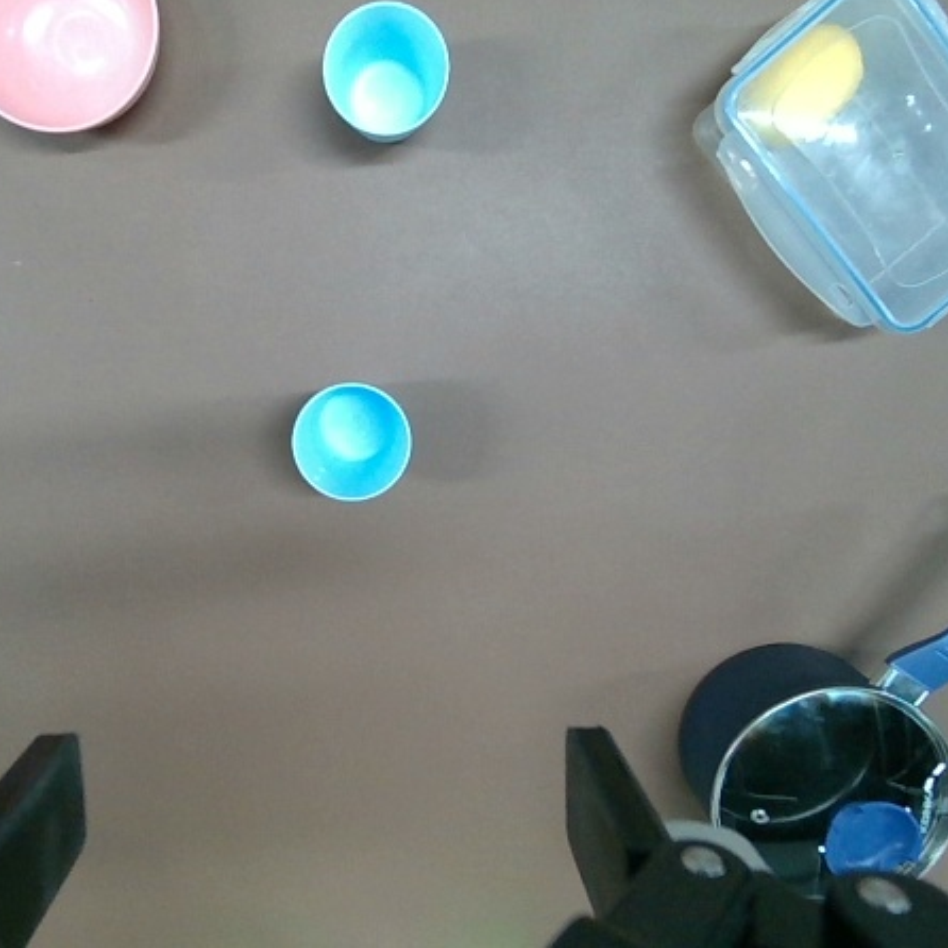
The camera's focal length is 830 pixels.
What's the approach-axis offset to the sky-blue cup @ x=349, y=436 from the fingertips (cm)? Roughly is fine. 44 centimetres
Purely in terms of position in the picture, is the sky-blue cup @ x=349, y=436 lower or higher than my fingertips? higher
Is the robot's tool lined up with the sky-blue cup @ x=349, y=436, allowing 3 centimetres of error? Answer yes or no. yes
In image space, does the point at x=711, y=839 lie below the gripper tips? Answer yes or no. yes
